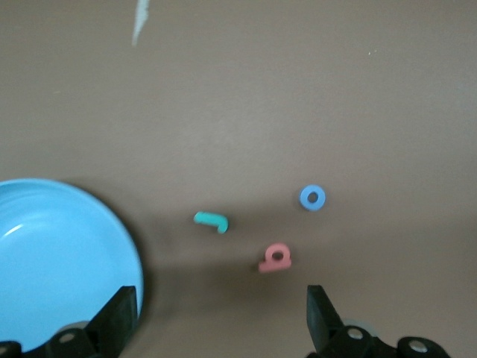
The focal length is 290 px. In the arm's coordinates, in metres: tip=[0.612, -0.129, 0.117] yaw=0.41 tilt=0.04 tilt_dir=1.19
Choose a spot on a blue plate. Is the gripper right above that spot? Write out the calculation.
Blue plate: at (68, 253)
Where the gripper would land: (226, 237)
Offset right in the picture: about -0.152 m
Offset up in the picture: about -0.010 m
Picture right, in the arm's axes = (cos(yaw), sin(yaw)) = (cos(0.41), sin(0.41)) = (0.917, 0.399)
Picture up, in the arm's axes = (-sin(yaw), cos(yaw)) = (-0.399, 0.917)
Move = offset right * picture right + offset up * picture up = -0.152 * (0.917, 0.399) + (-0.010) * (-0.399, 0.917) = (-0.135, -0.070) m
New position = tip + move = (0.612, -0.129) + (-0.135, -0.070) = (0.477, -0.199) m
Distance to move = sqrt((-0.135)^2 + (-0.070)^2) = 0.152 m
Lined up (within 0.02 m)? 0.152 >= 0.02, so no
